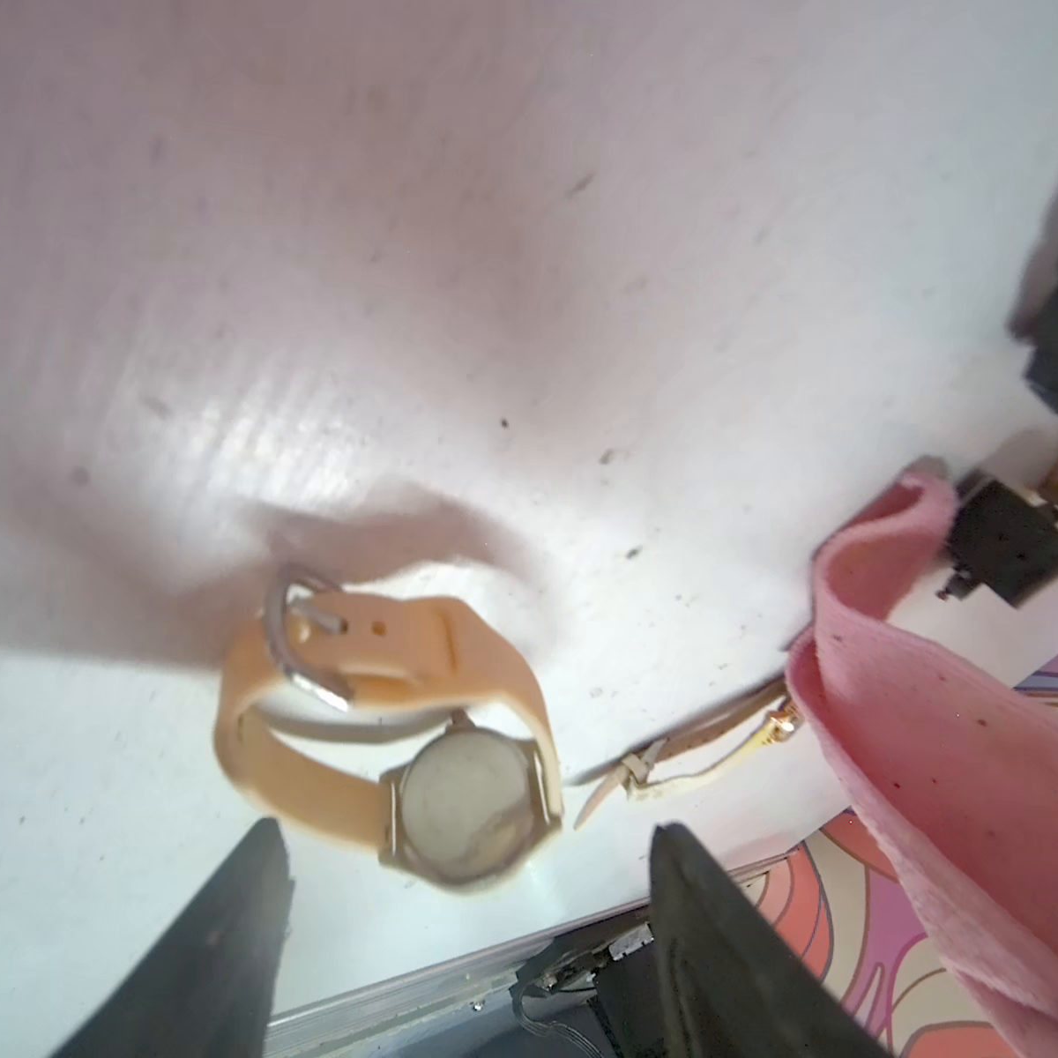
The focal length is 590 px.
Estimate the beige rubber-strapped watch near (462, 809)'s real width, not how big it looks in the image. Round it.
My estimate is 7cm.
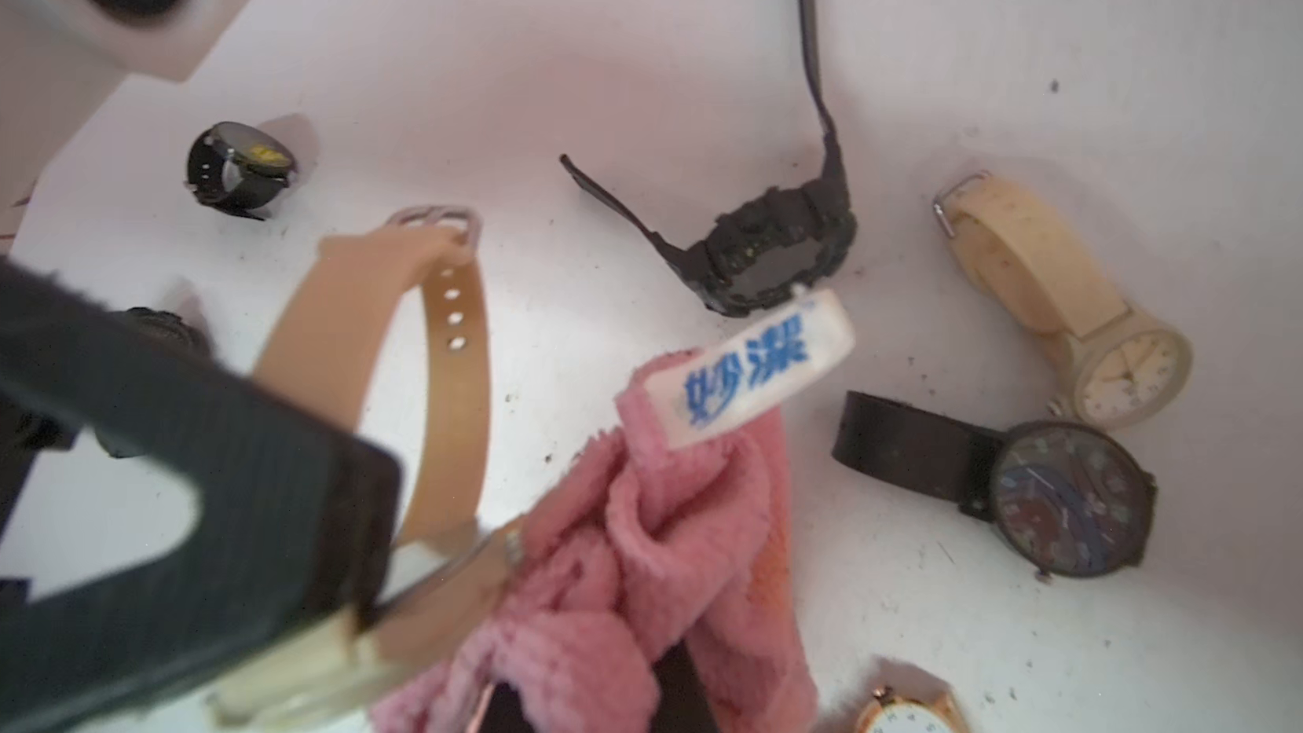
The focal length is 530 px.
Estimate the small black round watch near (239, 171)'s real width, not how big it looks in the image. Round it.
My estimate is 6cm.
